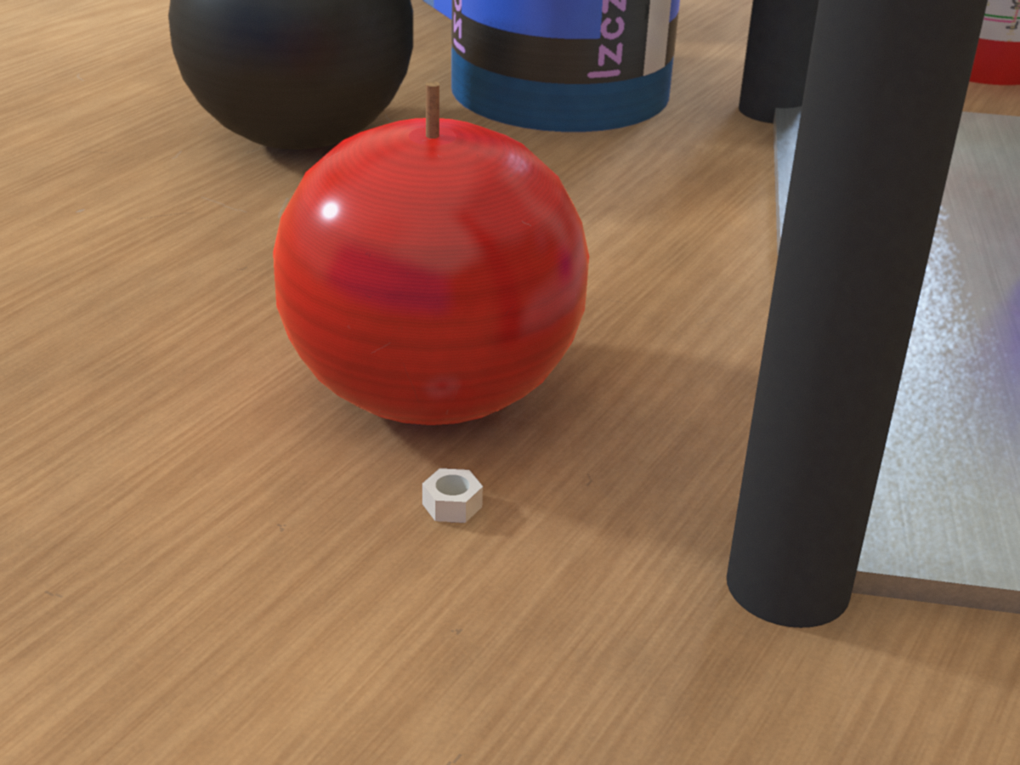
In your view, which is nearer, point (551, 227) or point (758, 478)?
point (758, 478)

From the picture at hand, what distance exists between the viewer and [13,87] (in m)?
0.418

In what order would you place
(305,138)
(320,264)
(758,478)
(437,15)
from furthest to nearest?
1. (437,15)
2. (305,138)
3. (320,264)
4. (758,478)

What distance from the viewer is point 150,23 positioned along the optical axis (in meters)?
0.472

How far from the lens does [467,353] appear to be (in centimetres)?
24.3

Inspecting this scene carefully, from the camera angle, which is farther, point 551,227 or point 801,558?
point 551,227

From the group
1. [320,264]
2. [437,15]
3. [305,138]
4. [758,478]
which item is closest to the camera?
[758,478]

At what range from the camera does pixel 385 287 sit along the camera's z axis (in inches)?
9.37

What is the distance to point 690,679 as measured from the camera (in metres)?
0.216

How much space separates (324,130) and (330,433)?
0.401 feet

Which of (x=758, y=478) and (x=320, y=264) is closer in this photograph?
(x=758, y=478)

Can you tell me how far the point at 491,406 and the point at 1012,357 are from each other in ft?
0.389

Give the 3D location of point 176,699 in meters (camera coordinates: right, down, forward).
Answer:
(-0.052, 0.049, 0.209)

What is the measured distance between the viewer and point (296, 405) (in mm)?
277

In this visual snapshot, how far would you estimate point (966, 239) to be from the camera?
34.1 centimetres

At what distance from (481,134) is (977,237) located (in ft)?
0.495

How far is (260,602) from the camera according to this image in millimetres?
228

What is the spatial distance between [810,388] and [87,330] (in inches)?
6.67

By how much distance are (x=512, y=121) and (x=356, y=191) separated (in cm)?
17.0

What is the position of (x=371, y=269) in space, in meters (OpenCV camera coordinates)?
(-0.024, -0.020, 0.239)

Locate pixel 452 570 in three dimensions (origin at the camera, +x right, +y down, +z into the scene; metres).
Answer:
(-0.010, 0.033, 0.236)

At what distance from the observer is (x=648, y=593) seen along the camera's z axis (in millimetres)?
233

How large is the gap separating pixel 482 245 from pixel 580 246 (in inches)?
1.00
